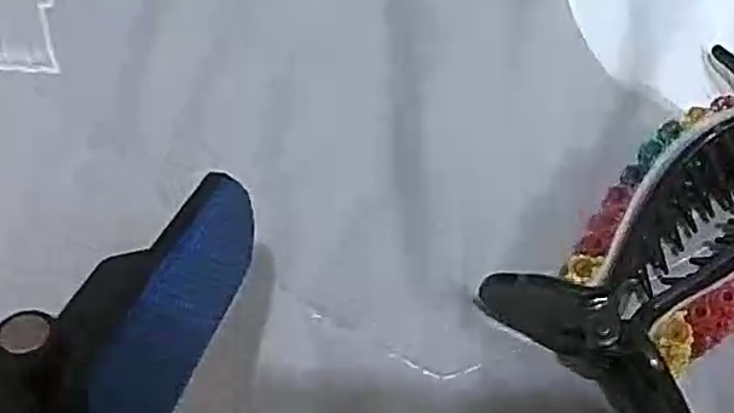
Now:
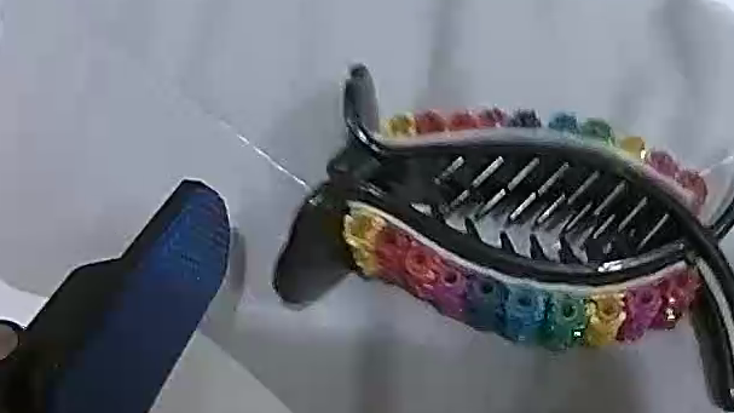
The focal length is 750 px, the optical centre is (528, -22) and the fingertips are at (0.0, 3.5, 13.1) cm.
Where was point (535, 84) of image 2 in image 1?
[494, 180]
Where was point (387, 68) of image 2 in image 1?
[351, 166]
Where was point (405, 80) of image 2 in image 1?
[369, 178]
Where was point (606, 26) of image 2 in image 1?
[565, 123]
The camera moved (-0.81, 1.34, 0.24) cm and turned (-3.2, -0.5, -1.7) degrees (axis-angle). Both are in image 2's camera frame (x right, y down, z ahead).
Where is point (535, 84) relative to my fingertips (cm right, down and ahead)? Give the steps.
Same point in image 1: (494, 180)
Lens distortion: too large to triangulate
Estimated depth ≈ 15.2 cm
Right of the camera = (x − centre x) × depth / focal length = (535 − 528) × 15.2 / 750 = 0.1 cm
Down from the camera = (y − centre y) × depth / focal length = (84 − (-22)) × 15.2 / 750 = 2.1 cm
From the fingertips = (right, down, depth) − fingertips = (0.1, 2.1, 15.2) − (0.0, 3.5, 13.1) = (0.1, -1.4, 2.1) cm
If I closed now, would that point be between the fingertips? no
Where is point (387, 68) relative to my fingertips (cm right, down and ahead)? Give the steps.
Same point in image 1: (351, 166)
Lens distortion: too large to triangulate
Estimated depth ≈ 15.4 cm
Right of the camera = (x − centre x) × depth / focal length = (387 − 528) × 15.4 / 750 = -2.9 cm
Down from the camera = (y − centre y) × depth / focal length = (68 − (-22)) × 15.4 / 750 = 1.8 cm
From the fingertips = (right, down, depth) − fingertips = (-2.9, 1.8, 15.4) − (0.0, 3.5, 13.1) = (-2.9, -1.7, 2.3) cm
If I closed now, would that point be between the fingertips? no
